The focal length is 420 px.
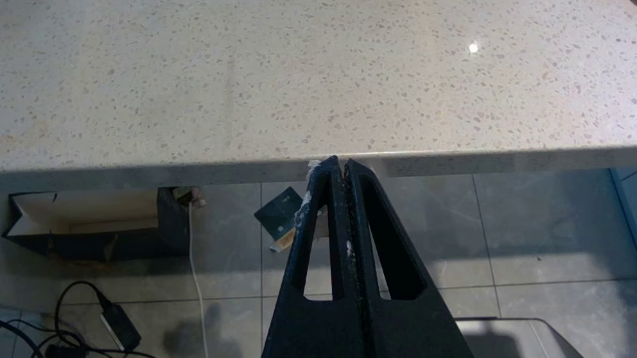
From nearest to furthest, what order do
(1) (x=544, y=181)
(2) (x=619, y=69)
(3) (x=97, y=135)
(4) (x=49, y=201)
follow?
(3) (x=97, y=135) < (2) (x=619, y=69) < (4) (x=49, y=201) < (1) (x=544, y=181)

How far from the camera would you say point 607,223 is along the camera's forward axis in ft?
3.807

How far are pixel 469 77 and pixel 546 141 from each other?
0.068 m

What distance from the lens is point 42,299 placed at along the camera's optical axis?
3.391ft

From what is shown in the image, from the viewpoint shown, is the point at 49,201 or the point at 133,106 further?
the point at 49,201

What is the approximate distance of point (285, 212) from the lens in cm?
115.2

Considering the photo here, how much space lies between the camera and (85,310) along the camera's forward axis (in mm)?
1089

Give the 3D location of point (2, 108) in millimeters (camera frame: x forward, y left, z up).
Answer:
(281, 221, 50)

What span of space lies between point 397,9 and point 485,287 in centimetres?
95.2

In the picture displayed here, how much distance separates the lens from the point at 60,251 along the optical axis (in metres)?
0.976

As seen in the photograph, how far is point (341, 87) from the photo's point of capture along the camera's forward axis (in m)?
0.295

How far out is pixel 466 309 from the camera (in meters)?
1.069

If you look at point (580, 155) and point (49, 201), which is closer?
point (580, 155)

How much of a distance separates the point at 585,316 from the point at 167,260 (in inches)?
43.79

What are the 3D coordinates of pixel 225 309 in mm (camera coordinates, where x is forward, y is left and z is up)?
(1078, 248, -347)

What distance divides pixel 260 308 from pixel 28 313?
582 mm

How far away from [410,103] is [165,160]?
17.1 cm

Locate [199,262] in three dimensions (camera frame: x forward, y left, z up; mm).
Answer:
(1133, 331, -232)

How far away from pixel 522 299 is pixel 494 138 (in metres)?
0.956

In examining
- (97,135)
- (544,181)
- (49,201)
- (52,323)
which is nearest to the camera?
(97,135)

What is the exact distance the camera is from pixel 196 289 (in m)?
1.103

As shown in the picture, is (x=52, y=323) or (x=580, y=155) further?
(x=52, y=323)

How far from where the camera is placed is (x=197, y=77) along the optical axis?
0.961 feet
